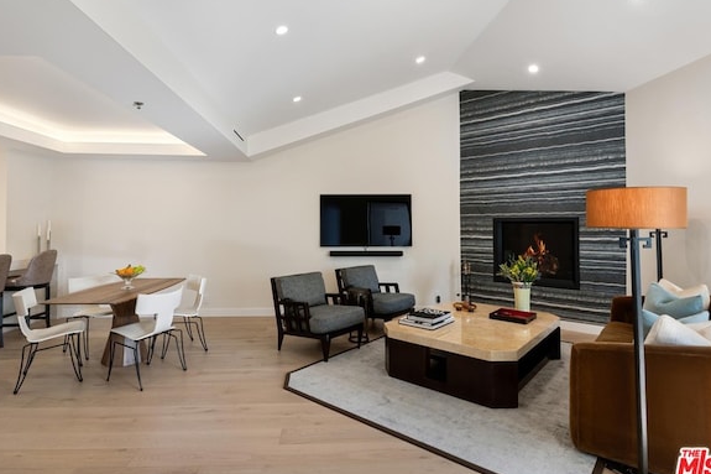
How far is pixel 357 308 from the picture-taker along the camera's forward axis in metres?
4.18

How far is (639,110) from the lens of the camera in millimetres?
4590

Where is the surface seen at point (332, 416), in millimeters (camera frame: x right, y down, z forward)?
(-176, 1299, 2681)

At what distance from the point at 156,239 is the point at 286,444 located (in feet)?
14.2

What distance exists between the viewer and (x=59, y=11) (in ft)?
5.88

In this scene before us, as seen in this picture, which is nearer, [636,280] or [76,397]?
[636,280]

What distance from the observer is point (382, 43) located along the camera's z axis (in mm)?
3664

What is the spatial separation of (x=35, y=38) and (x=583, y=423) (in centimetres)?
400

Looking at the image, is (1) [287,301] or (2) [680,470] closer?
(2) [680,470]

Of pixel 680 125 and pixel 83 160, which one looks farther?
pixel 83 160

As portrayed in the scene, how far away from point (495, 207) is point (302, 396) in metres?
3.92

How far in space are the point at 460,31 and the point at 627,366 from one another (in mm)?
3357

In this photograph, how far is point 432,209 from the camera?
18.6 ft

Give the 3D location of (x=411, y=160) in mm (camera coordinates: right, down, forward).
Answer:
(854, -1196, 5670)

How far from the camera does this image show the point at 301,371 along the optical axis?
3.45 metres

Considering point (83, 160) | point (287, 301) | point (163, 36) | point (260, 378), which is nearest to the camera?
point (163, 36)

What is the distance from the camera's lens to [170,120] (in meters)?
3.57

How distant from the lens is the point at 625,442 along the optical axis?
2155 mm

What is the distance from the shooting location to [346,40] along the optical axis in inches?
132

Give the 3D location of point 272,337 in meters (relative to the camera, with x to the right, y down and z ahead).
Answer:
(-1.04, 1.24, 4.52)

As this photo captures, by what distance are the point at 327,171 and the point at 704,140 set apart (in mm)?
4396

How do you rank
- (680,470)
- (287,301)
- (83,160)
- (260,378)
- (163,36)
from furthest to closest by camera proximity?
1. (83,160)
2. (287,301)
3. (260,378)
4. (163,36)
5. (680,470)

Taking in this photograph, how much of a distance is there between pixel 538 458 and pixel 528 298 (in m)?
2.13
